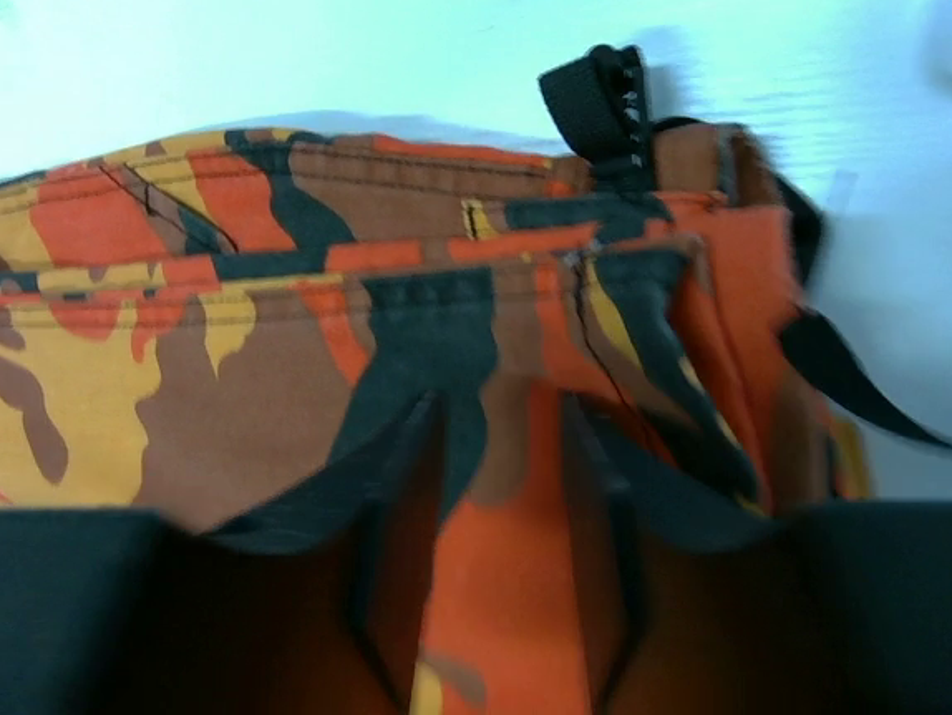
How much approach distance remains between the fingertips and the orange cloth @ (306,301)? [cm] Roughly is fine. 4 centimeters.
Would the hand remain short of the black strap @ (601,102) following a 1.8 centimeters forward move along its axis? Yes
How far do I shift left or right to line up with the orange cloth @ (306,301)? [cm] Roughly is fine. 5 centimeters left, approximately.
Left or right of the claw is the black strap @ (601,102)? For the black strap @ (601,102), it's right.
